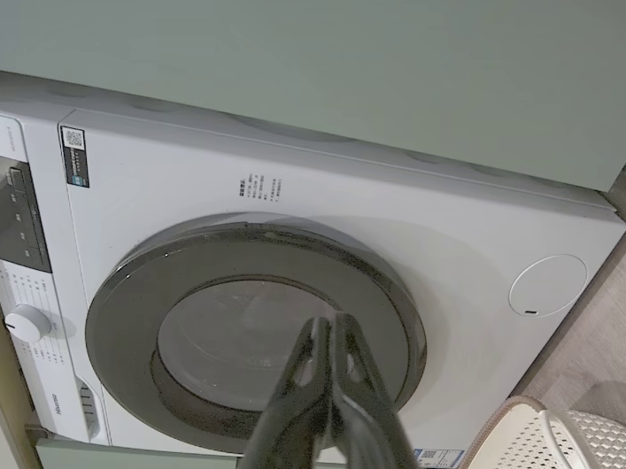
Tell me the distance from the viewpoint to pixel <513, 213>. The depth of pixel <513, 213> is 20.9 inches.
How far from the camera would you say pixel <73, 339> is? The distance between the camera and pixel <73, 339> comes out to 24.5 inches.
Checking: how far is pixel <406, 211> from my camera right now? The camera sees pixel <406, 211> at a depth of 20.6 inches.
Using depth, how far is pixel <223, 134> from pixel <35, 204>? In the real scene, pixel <223, 134> and pixel <35, 204> are separated by 9.6 inches, point to point.
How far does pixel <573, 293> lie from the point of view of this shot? The camera is separated from pixel <573, 293> by 24.1 inches.
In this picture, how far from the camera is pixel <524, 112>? The photo places pixel <524, 112> at a depth of 18.5 inches.
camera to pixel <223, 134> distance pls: The depth of pixel <223, 134> is 19.0 inches.
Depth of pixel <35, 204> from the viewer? The camera is separated from pixel <35, 204> by 20.4 inches.
